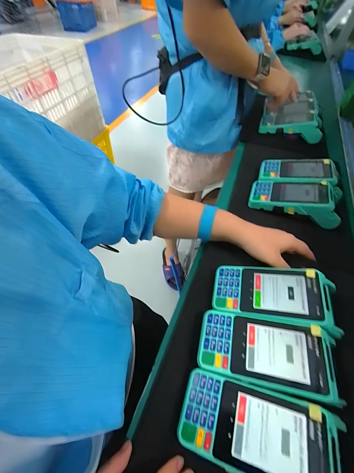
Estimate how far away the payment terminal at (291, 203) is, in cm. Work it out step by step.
Endpoints: (249, 195), (341, 220)
Actual span ≈ 19.7 cm
Apparent span = √((341 - 249)² + (220 - 195)²) = 95 px
Focal length ≈ 210 px
Depth = focal length · actual span / apparent span = 210 · 19.7 / 95 = 43.5 cm
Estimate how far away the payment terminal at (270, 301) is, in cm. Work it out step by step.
Endpoints: (212, 297), (342, 329)
Actual span ≈ 19.4 cm
Apparent span = √((342 - 212)² + (329 - 297)²) = 134 px
Depth = focal length · actual span / apparent span = 210 · 19.4 / 134 = 30.4 cm
